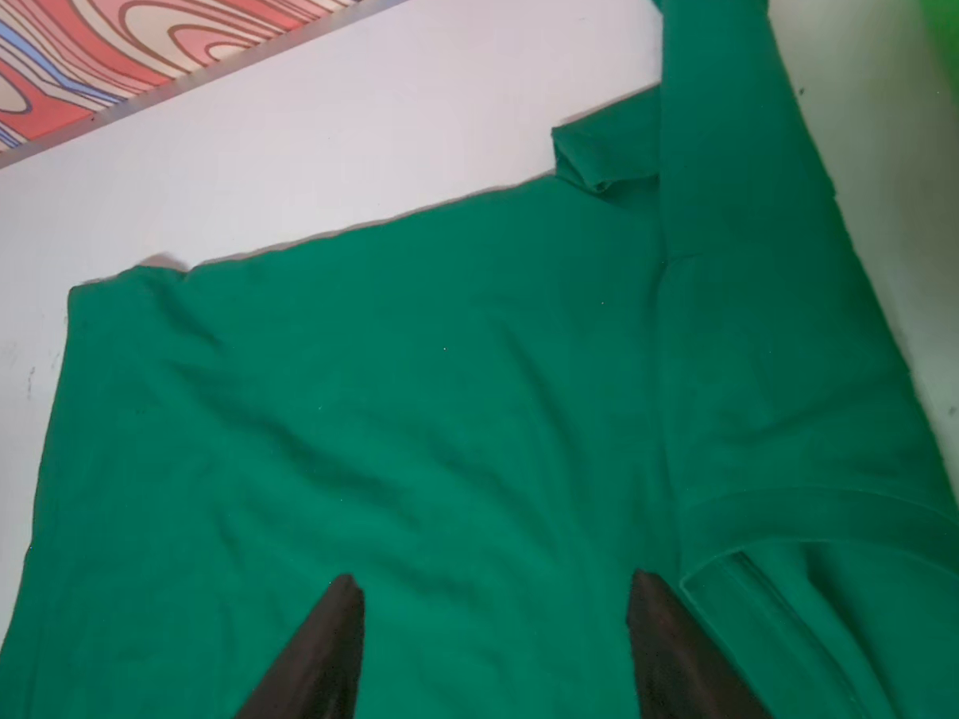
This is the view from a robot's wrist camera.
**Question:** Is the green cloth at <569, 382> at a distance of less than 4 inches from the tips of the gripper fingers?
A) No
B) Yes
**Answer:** A

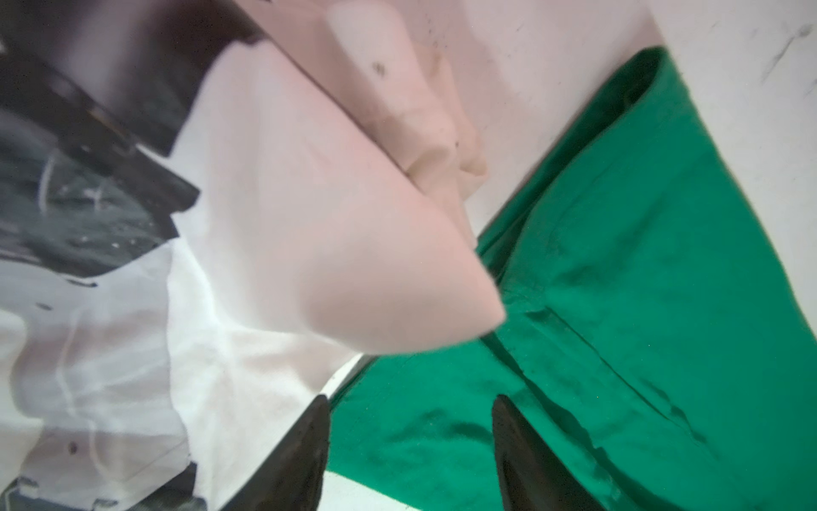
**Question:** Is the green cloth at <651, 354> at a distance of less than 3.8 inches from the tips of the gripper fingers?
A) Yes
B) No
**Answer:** B

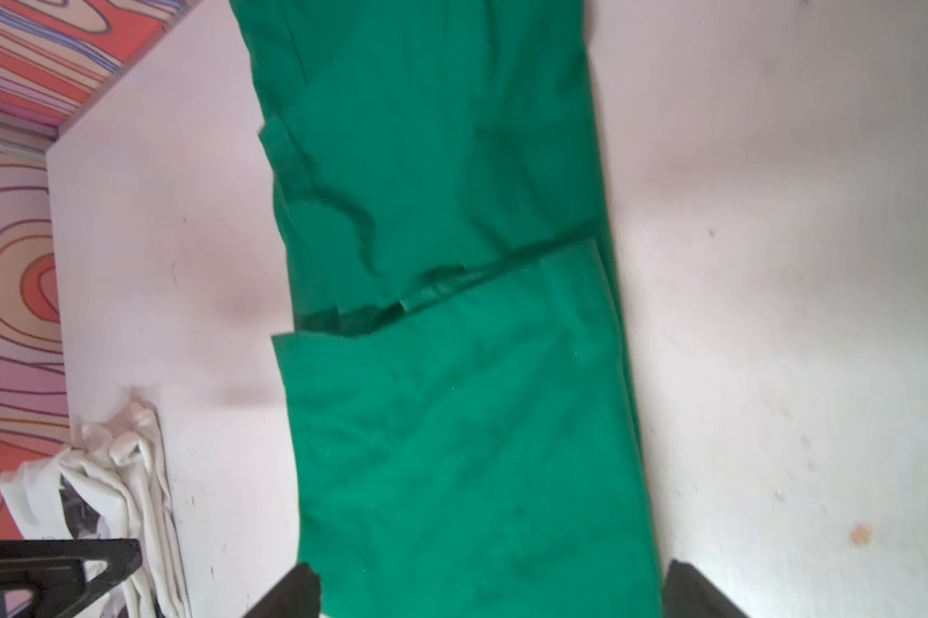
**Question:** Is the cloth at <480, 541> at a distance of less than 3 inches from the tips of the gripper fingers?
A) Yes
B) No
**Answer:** B

